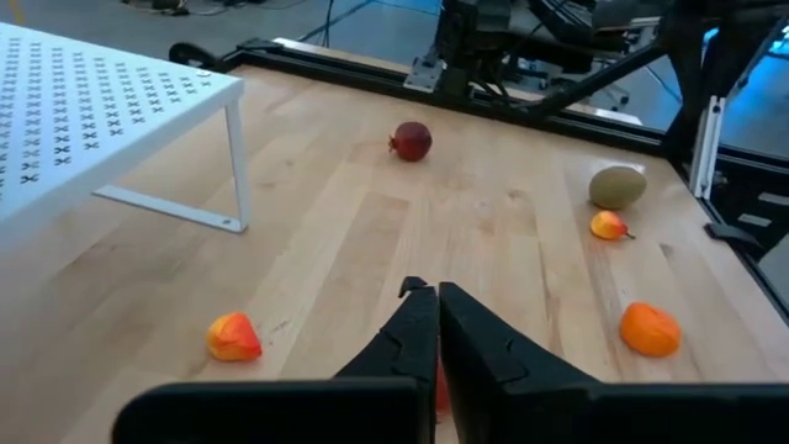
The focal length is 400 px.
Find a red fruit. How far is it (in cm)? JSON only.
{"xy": [412, 141], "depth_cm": 48.7}
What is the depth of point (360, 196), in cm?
42.9
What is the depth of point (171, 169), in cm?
41.6
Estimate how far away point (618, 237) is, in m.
0.433
